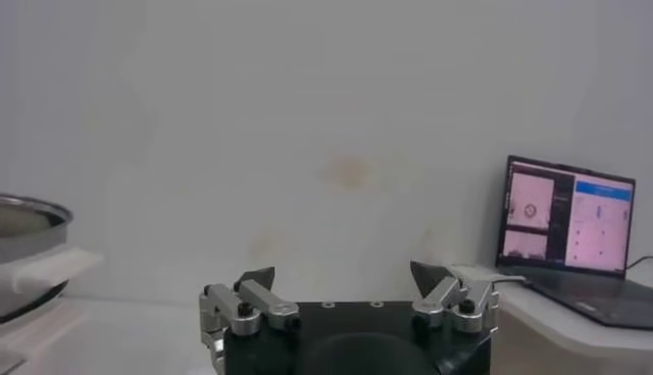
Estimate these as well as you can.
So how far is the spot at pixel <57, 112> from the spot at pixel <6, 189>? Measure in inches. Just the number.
6

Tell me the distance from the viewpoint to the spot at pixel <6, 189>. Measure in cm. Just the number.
60

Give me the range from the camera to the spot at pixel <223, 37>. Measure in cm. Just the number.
65

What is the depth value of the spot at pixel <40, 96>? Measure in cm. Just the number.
60

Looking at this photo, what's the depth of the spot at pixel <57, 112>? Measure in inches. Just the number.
24

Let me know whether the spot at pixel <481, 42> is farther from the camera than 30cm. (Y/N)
Y.

